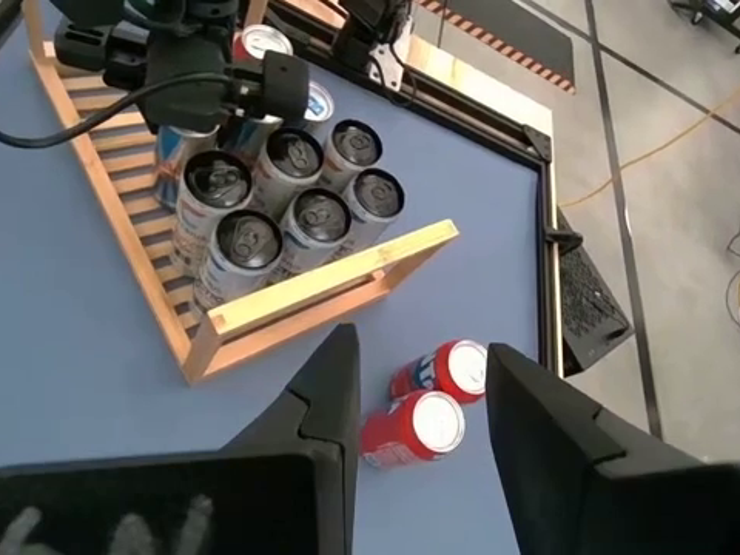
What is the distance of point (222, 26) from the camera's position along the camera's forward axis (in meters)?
0.369

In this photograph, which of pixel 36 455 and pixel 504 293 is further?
pixel 504 293

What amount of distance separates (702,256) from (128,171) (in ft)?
9.584

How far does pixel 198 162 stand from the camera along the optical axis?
1.344 feet

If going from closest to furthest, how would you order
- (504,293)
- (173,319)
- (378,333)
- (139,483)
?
(139,483) < (173,319) < (378,333) < (504,293)

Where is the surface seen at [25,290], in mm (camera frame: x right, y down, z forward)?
(-310, 12, 463)

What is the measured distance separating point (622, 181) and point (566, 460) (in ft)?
9.499

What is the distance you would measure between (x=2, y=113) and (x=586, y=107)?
113.08 inches

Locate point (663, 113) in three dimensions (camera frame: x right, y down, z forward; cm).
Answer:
(194.2, -108.6, 314.9)

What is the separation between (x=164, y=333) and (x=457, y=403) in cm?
28.9

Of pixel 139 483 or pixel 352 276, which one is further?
pixel 352 276

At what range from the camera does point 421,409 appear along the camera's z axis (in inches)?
17.42

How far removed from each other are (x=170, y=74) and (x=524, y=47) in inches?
108.64

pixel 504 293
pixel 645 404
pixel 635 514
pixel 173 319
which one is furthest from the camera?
pixel 645 404

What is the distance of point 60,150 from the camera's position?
1.749 feet

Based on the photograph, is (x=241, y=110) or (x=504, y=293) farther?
(x=504, y=293)

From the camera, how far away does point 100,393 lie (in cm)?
45.0

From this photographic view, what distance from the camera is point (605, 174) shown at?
8.346ft

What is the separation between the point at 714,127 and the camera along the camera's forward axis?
341.8 centimetres

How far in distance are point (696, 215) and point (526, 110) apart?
8.076 feet

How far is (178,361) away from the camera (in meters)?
0.477

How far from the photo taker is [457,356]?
477 mm

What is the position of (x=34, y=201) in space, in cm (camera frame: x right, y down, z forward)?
(-32.7, -7.5, 50.0)
